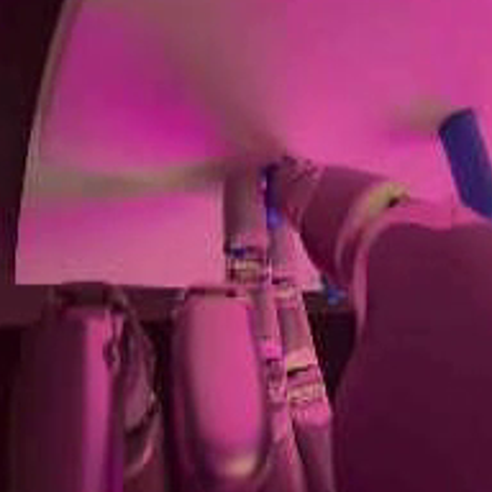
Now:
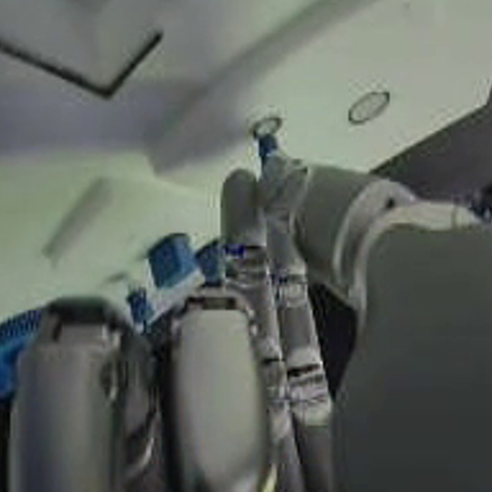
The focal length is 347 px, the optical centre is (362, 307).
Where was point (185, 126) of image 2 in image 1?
out of view
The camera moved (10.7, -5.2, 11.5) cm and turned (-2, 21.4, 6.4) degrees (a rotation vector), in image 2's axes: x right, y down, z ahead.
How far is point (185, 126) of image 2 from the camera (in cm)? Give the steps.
Same point in image 1: out of view, so can't triangulate
Depth ≈ 10.5 cm
